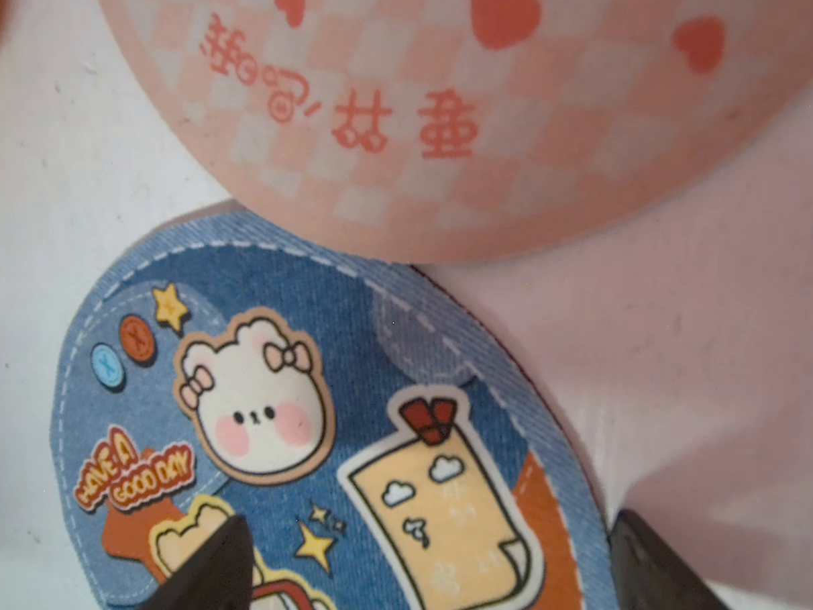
Looking down the gripper's axis, how far ahead of the tips is the coaster at <279, 384>, in cm? 2.9cm.
What vertical correction in the tool frame aligns the tool tip with the coaster at <279, 384>, in cm? Up 1.5cm.
Sideways, where's the coaster at <279, 384> compared to the fingertips, in cm? Left 4.1cm.
